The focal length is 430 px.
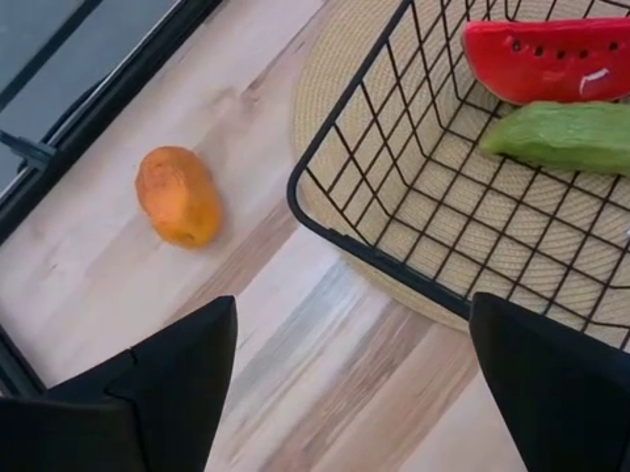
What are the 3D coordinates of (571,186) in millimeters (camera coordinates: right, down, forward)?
(192, -37, 316)

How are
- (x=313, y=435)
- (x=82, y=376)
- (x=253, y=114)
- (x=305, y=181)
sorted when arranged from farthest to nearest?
(x=253, y=114) → (x=305, y=181) → (x=313, y=435) → (x=82, y=376)

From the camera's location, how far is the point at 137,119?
420 mm

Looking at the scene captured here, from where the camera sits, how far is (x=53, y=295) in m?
0.39

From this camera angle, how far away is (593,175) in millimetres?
314

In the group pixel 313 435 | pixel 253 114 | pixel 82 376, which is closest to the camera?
pixel 82 376

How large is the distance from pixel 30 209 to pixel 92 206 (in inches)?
2.76

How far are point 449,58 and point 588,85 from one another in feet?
0.33

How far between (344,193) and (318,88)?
105mm

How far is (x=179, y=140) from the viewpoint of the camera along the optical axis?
40.3 cm

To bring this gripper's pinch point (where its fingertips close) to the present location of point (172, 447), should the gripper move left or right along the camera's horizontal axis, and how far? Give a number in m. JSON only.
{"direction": "left", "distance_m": 0.033}

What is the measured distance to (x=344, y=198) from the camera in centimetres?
35.2

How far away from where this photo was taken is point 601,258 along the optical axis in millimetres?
299

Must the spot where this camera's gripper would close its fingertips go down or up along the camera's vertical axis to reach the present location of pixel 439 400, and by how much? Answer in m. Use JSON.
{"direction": "down", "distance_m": 0.097}

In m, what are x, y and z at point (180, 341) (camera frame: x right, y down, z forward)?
(-0.025, 0.019, 0.077)

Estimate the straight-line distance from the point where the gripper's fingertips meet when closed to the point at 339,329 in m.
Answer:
0.22

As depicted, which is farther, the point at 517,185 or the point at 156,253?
the point at 156,253

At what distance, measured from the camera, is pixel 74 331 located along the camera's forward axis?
1.235 ft

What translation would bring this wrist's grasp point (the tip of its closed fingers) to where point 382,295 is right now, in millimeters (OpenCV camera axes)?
(42, 26, 217)

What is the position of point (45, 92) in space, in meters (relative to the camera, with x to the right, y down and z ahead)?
(-1.084, -0.577, 1.693)

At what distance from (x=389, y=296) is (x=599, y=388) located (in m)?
0.26

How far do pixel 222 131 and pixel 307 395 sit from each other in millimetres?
244

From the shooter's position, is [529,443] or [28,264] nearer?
[529,443]

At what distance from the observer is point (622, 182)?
309mm

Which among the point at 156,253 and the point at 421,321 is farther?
the point at 156,253

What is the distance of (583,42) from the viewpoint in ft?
0.92

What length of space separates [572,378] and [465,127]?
30.8 cm
